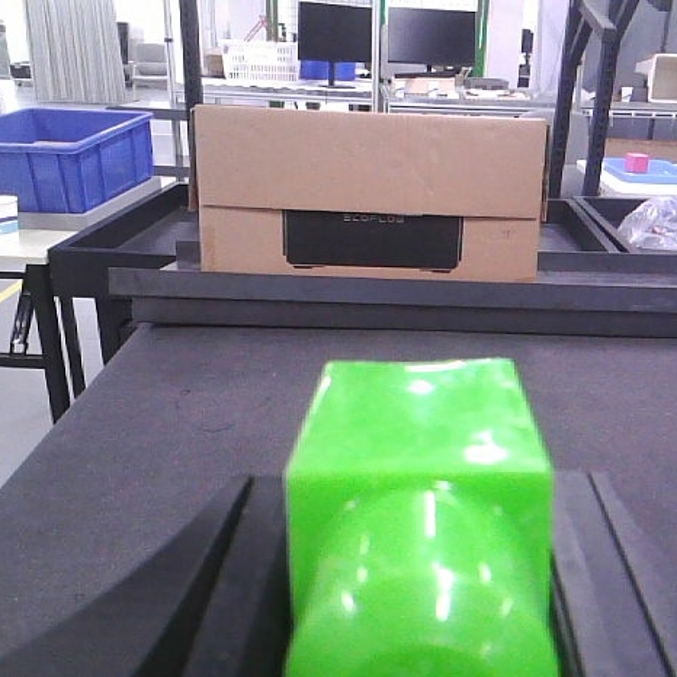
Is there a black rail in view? Yes
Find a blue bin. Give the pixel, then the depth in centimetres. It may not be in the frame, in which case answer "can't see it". column 55, row 151, 141 centimetres
